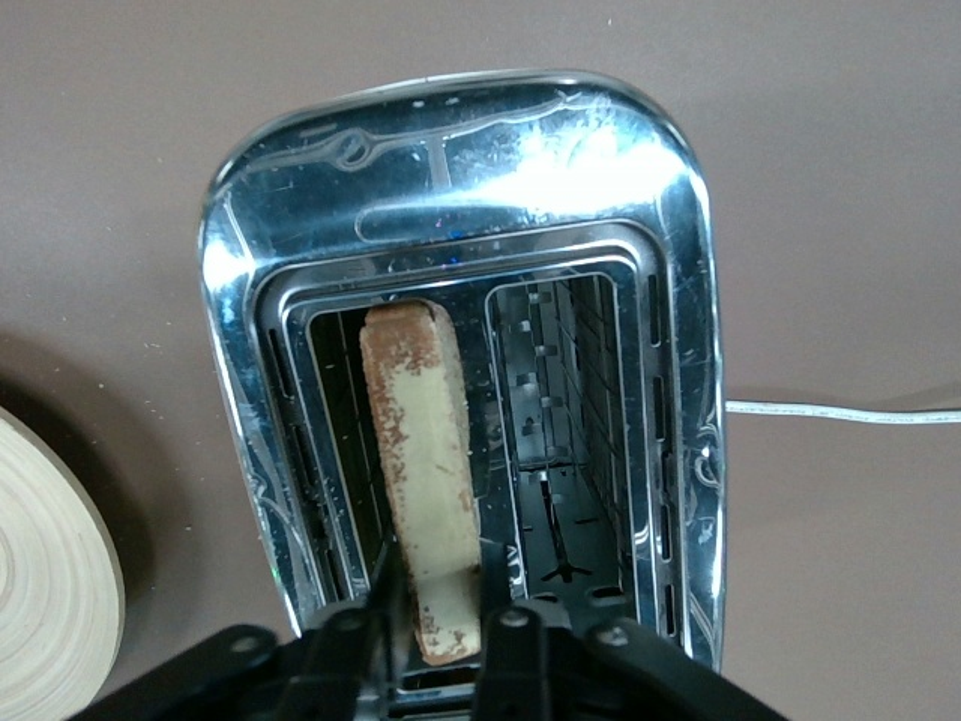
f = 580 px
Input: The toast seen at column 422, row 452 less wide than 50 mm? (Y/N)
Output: Y
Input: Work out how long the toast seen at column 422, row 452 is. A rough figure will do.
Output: 95 mm
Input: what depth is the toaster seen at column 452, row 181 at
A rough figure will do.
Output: 154 mm
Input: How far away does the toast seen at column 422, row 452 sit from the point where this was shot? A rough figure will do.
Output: 146 mm
